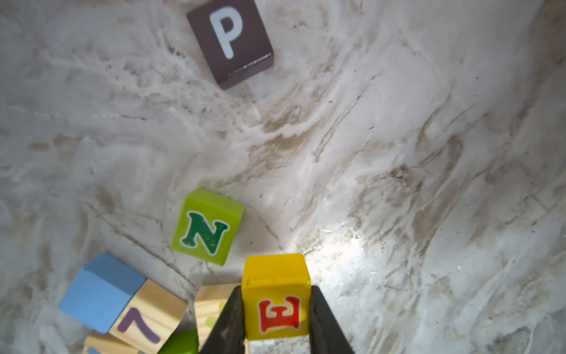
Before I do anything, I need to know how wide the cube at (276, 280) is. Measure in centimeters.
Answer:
It measures about 2.9 cm.
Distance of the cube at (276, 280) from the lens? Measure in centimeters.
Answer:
8.5 cm or so.
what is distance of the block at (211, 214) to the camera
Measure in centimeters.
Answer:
The camera is 9.9 cm from the block at (211, 214).
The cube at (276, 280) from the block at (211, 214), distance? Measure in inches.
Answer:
Around 1.7 in, point to point.
